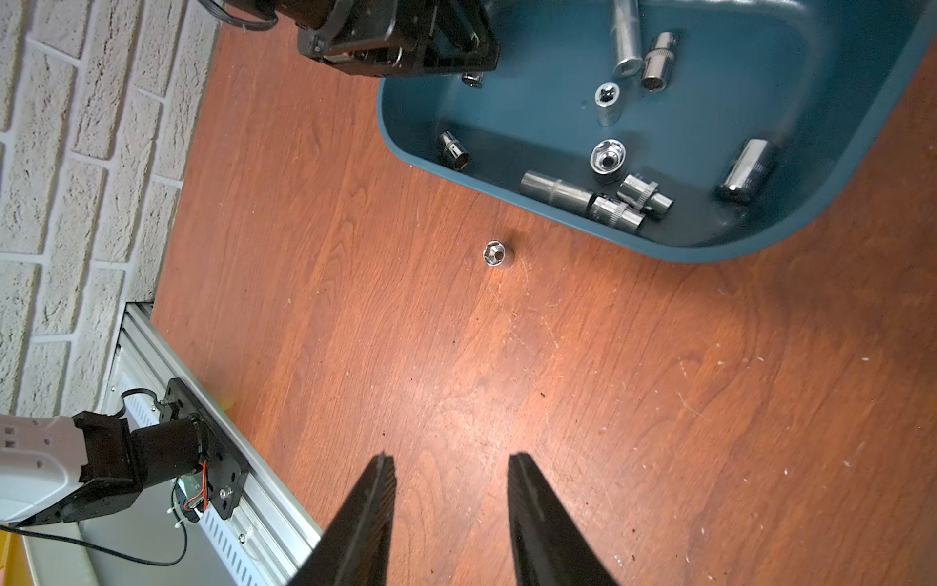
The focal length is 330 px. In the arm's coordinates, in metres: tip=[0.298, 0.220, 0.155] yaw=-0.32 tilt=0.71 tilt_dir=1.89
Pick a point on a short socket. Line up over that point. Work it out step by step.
Short socket: pixel (610, 92)
Where the gripper would land: (555, 387)
Offset right in the picture ≈ 0.040 m
Offset up in the picture ≈ 0.170 m
Picture right, in the arm's axes = (cos(yaw), sin(yaw)) = (cos(-0.32), sin(-0.32)) = (0.949, -0.315)
Picture up, in the arm's axes = (-sin(yaw), cos(yaw)) = (0.315, 0.949)
Move = offset right * picture right + offset up * picture up = 0.040 * (0.949, -0.315) + 0.170 * (0.315, 0.949) = (0.092, 0.149) m
Target = tip + move = (0.298, 0.220) + (0.092, 0.149) = (0.390, 0.369) m
Distance to move = sqrt(0.092^2 + 0.149^2) = 0.175 m
Lined up before the move (within 0.02 m)? 0.175 >= 0.02, so no
